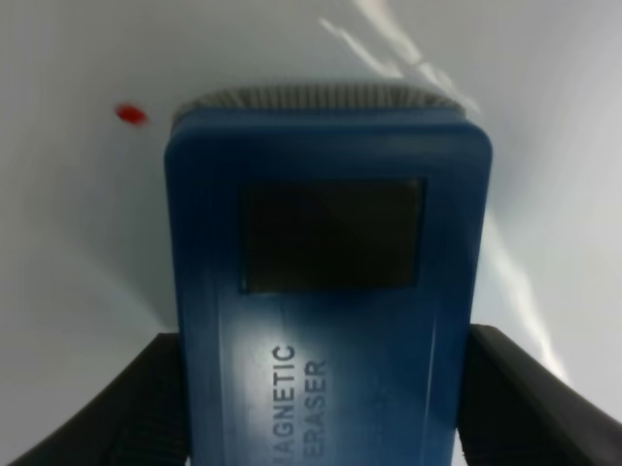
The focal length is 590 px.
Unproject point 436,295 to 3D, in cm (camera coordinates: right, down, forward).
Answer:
(2.2, 1.1, 10.6)

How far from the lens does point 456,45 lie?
11.0 cm

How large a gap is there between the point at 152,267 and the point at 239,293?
0.028 meters

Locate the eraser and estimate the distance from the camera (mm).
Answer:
(327, 282), 103 mm

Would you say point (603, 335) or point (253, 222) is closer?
point (253, 222)

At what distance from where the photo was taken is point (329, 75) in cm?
11.0

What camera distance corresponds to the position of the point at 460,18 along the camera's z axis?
108mm

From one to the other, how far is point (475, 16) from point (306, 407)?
0.078 meters

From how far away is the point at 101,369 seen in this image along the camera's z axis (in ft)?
0.426

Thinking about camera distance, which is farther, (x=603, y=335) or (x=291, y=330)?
(x=603, y=335)

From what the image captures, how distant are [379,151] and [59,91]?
5.8cm

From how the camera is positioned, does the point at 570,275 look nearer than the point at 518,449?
No

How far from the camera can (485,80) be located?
0.369 feet

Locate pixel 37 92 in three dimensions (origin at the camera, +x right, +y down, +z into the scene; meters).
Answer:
(-0.049, -0.025, 0.106)

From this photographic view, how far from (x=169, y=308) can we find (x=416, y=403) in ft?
0.178

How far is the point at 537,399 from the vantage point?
90 mm

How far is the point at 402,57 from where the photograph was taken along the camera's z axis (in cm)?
11.0

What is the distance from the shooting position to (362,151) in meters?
0.095
